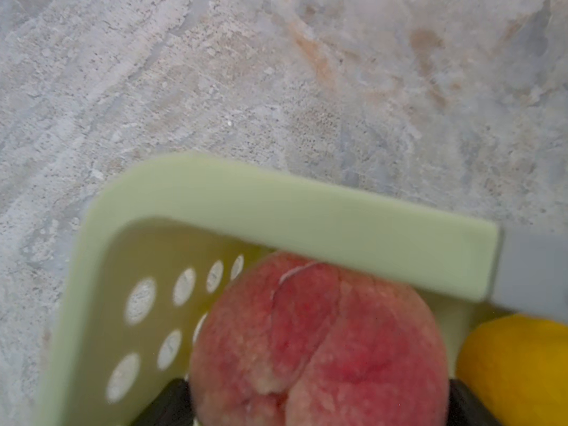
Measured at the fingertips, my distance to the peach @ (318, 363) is 0.025 meters.
